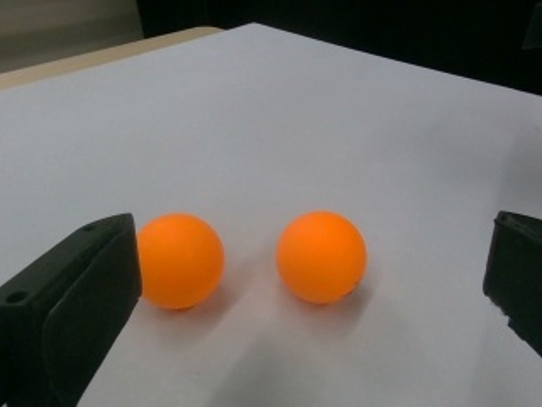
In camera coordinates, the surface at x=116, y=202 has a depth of 0.22 meters.
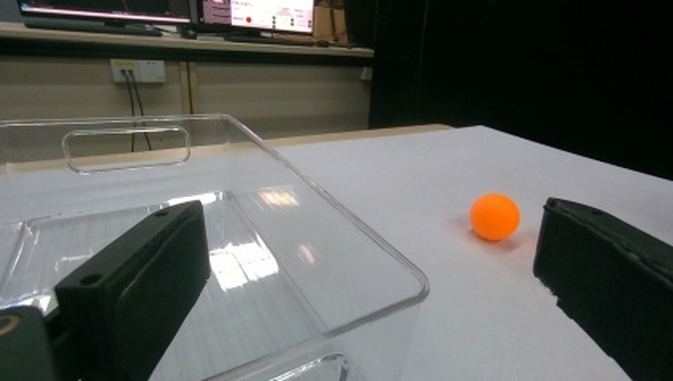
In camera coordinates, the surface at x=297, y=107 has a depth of 1.71 meters.
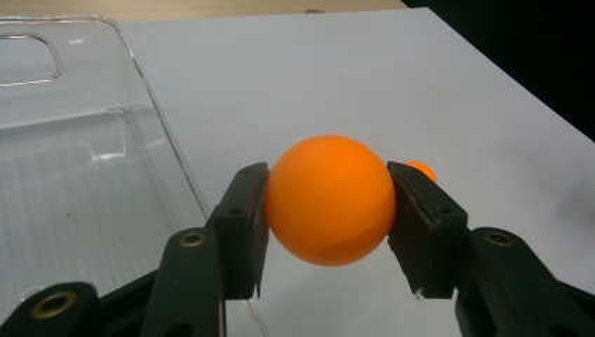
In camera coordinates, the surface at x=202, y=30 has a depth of 0.33 meters.
